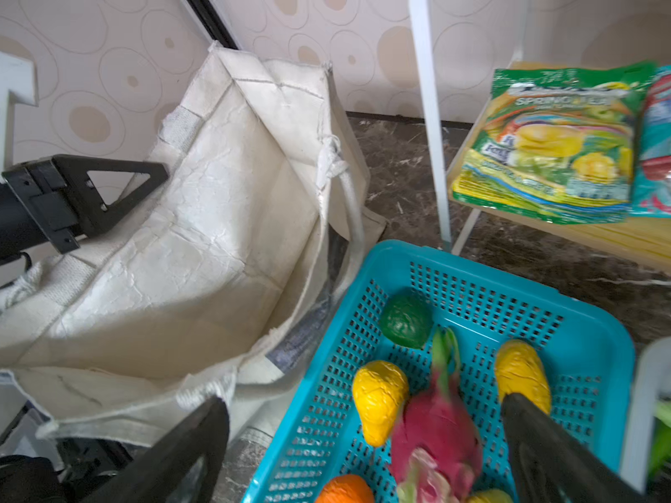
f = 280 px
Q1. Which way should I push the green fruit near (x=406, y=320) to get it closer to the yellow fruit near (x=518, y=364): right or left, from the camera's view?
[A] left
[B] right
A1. [B]

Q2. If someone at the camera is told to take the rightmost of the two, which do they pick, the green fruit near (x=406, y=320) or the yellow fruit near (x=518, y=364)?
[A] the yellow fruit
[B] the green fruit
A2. [A]

